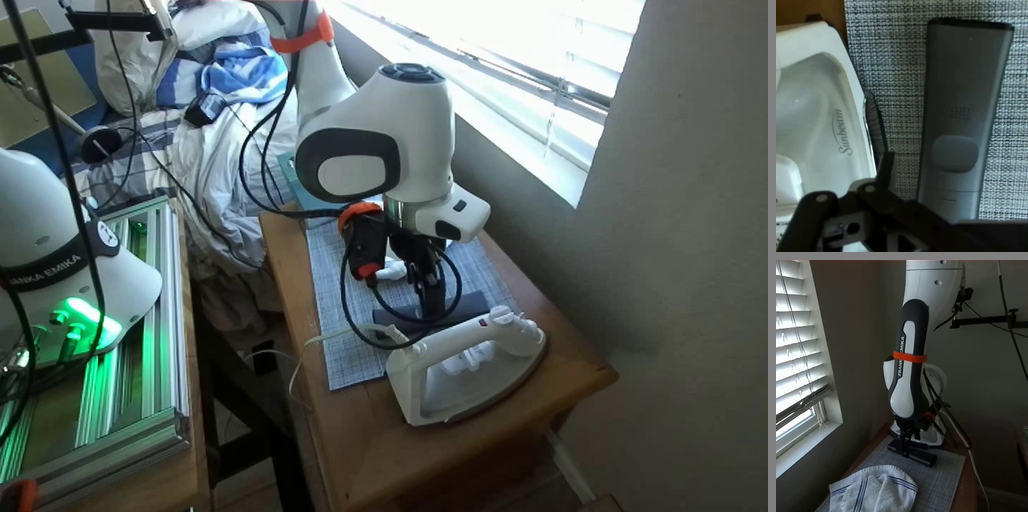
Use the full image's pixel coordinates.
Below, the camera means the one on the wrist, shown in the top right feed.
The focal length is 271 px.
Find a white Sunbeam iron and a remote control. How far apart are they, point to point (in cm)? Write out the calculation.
White Sunbeam iron: at (835, 102), depth ≈ 16.5 cm
Remote control: at (961, 91), depth ≈ 16.8 cm
Difference across the image ≈ 7.7 cm
Depth difference = 16.8 - 16.5 = 0.3 cm
Straight-line distance = sqrt(difference across the image^2 + depth difference^2) = sqrt(7.7^2 + 0.3^2) = 7.7 cm
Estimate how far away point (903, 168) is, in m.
0.22
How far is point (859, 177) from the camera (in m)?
0.18
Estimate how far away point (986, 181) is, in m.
0.21
